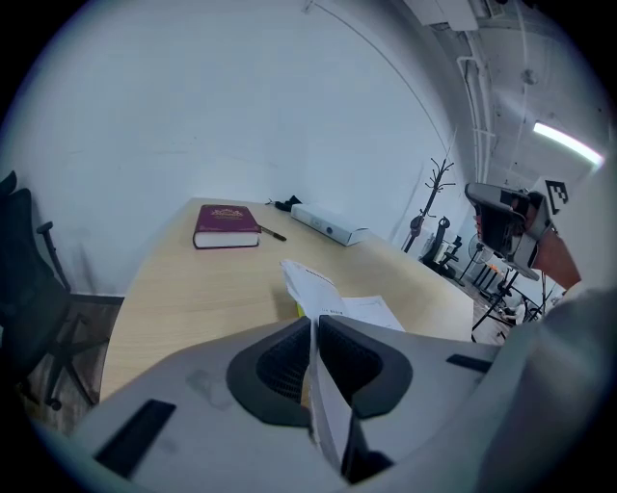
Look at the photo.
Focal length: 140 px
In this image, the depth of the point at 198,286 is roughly 201mm.
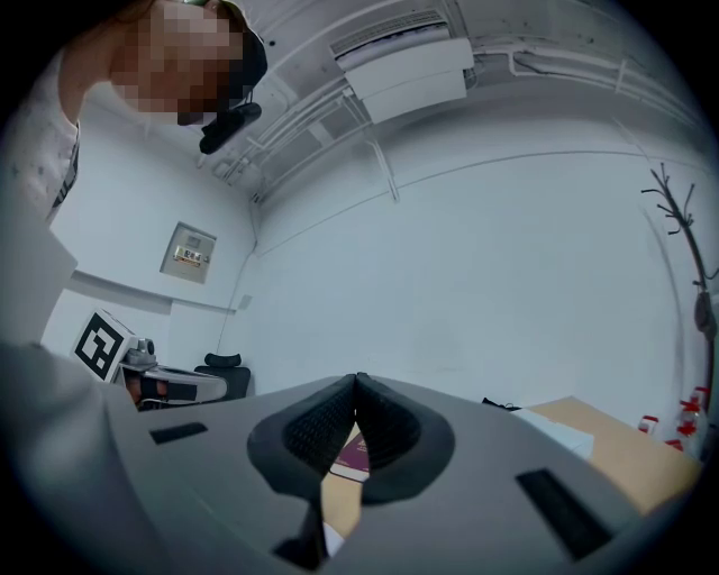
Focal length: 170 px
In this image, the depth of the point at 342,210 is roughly 1232mm.
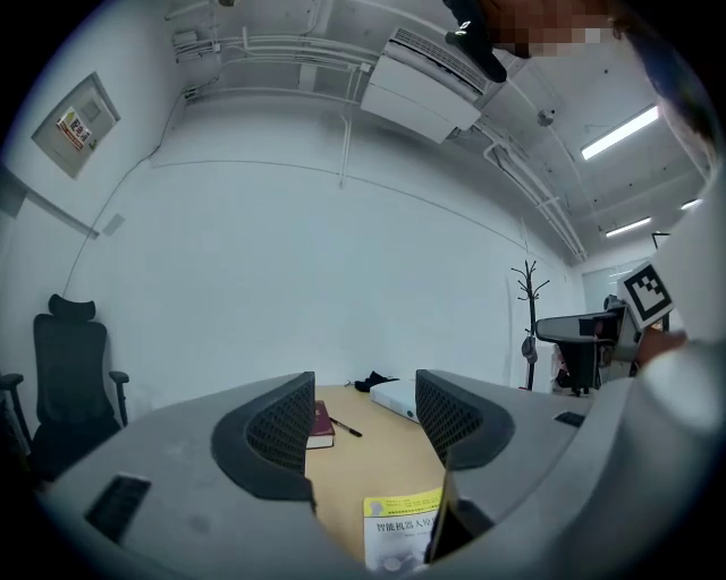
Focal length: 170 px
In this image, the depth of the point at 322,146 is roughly 1060mm.
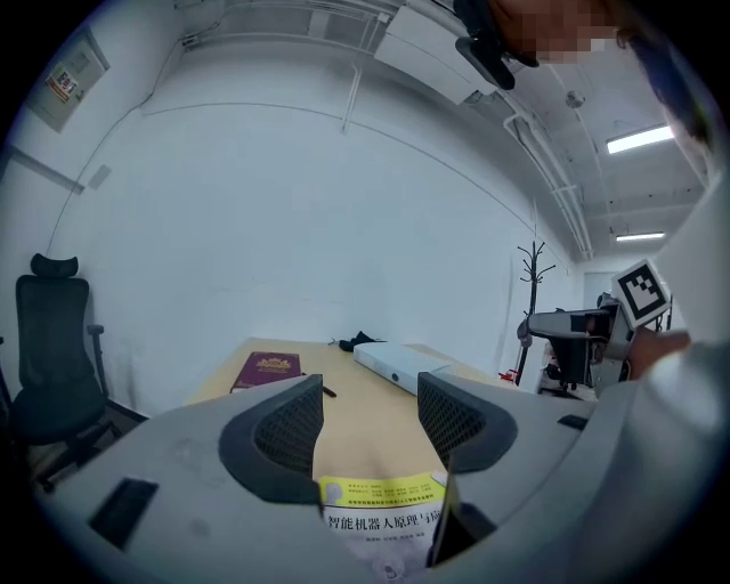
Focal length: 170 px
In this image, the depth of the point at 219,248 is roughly 640mm.
